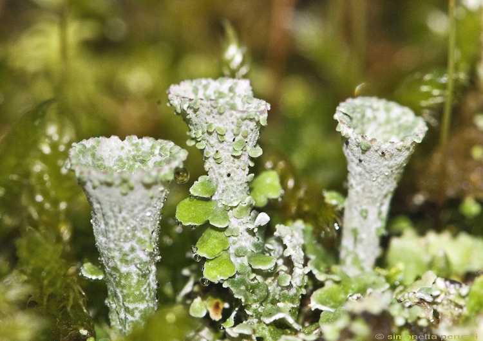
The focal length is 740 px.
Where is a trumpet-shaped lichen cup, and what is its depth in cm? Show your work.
Location: (127, 215)
Opposite edges: (125, 140), (131, 327)
Apparent size = √((131 - 125)² + (327 - 140)²) = 187 px
Actual size ≈ 1.2 cm
Depth = focal length · actual size / apparent size = 740 · 1.2 / 187 = 4.7 cm
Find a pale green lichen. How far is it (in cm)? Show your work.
Location: (245, 225)
Opposite edges: (208, 80), (276, 337)
Apparent size = √((276 - 208)² + (337 - 80)²) = 266 px
Actual size ≈ 1.7 cm
Depth = focal length · actual size / apparent size = 740 · 1.7 / 266 = 4.7 cm
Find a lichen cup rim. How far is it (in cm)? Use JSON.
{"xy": [121, 174], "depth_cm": 4.3}
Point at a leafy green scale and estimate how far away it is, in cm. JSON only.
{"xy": [201, 212], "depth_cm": 4.8}
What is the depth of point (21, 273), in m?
0.052
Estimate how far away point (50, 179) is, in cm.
6.0
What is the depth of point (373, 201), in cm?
5.2
